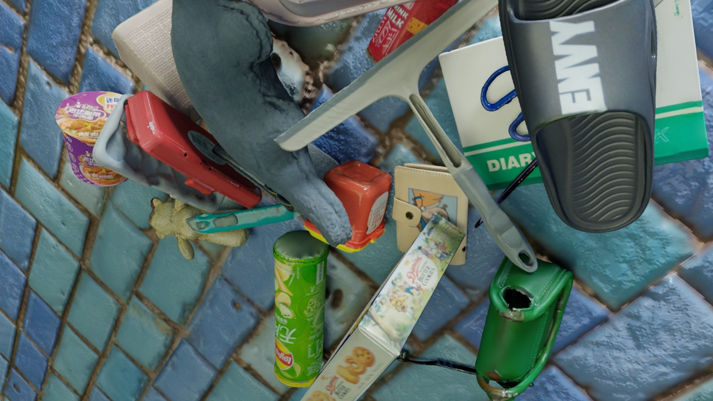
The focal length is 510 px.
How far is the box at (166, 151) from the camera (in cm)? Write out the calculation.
Edges: (106, 120), (261, 198)
True span parallel to the image plane ≈ 20.0 cm
Span in pixels = √((261 - 106)² + (198 - 120)²) = 174 px
Depth = focal length × true span / span in pixels = 510 × 20.0 / 174 = 58.6 cm
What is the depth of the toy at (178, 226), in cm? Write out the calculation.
Edges: (151, 200), (246, 241)
True span parallel to the image plane ≈ 14.6 cm
Span in pixels = √((246 - 151)² + (241 - 200)²) = 103 px
Depth = focal length × true span / span in pixels = 510 × 14.6 / 103 = 72.3 cm
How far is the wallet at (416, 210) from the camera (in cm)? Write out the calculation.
Edges: (450, 173), (450, 264)
True span parallel to the image plane ≈ 10.1 cm
Span in pixels = 264 - 173 = 91 px
Depth = focal length × true span / span in pixels = 510 × 10.1 / 91 = 56.6 cm
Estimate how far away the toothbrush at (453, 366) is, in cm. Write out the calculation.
Edges: (397, 356), (511, 385)
True span parallel to the image plane ≈ 14.8 cm
Span in pixels = √((511 - 397)² + (385 - 356)²) = 118 px
Depth = focal length × true span / span in pixels = 510 × 14.8 / 118 = 64.0 cm
